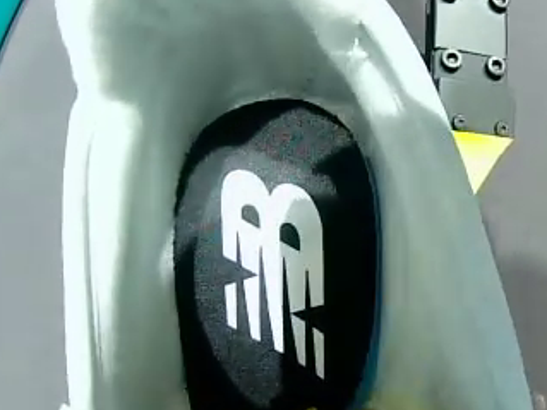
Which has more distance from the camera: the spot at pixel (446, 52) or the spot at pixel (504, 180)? the spot at pixel (504, 180)
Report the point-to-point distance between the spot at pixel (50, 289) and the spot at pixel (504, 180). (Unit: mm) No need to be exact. 220 mm
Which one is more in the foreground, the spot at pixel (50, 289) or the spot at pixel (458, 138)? the spot at pixel (458, 138)
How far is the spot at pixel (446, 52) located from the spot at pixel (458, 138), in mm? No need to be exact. 22 mm
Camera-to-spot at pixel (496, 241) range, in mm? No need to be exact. 121 mm
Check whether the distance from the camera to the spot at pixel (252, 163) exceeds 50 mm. yep
